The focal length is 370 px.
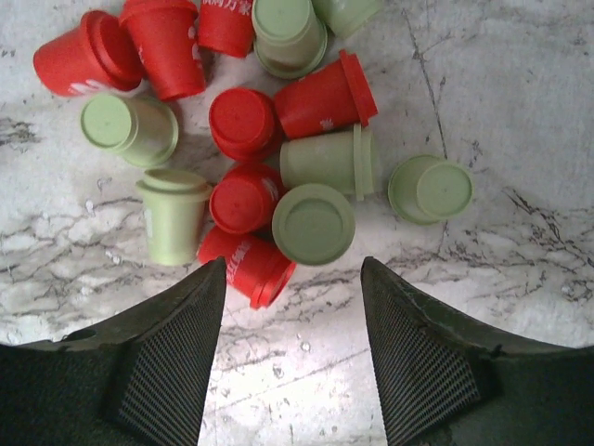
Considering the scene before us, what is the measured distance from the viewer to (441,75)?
188 mm

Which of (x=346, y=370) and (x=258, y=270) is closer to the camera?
(x=258, y=270)

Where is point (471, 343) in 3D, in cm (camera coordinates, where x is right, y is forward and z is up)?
(3.2, 6.6, -2.2)

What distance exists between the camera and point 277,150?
191 mm

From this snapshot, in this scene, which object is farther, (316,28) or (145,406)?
(316,28)

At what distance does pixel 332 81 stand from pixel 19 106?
17.2 centimetres

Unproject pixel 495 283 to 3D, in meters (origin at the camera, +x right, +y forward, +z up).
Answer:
(0.108, 0.199, -0.032)

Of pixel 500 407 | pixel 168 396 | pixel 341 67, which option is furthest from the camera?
pixel 341 67

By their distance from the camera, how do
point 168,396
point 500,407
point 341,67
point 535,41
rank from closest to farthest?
point 500,407 < point 168,396 < point 341,67 < point 535,41

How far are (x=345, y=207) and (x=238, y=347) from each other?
10.8cm

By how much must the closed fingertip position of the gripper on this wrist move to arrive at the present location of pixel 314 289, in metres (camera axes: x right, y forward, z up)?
(0.014, 0.055, -0.018)

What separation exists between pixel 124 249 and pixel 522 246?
0.721ft

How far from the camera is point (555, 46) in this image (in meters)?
0.18

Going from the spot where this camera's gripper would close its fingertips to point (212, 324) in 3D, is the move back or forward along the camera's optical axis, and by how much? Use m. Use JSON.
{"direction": "back", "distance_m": 0.023}

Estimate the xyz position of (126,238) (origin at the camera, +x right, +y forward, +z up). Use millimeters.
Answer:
(-97, 204, -7)

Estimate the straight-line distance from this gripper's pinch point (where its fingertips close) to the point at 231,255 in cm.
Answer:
3.7

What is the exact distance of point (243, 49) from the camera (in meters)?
0.17

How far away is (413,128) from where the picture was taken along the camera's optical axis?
0.628 feet

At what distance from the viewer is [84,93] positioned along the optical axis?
0.18 metres

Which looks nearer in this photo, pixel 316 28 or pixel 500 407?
pixel 500 407

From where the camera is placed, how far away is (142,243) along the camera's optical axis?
204mm

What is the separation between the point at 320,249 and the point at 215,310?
0.05 m

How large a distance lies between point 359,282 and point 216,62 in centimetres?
14.0

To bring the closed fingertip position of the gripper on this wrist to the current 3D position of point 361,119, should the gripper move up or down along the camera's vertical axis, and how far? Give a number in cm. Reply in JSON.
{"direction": "up", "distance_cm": 6.6}

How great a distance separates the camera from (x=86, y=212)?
0.20 meters

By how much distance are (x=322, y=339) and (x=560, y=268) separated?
0.14m

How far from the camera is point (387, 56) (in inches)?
7.39
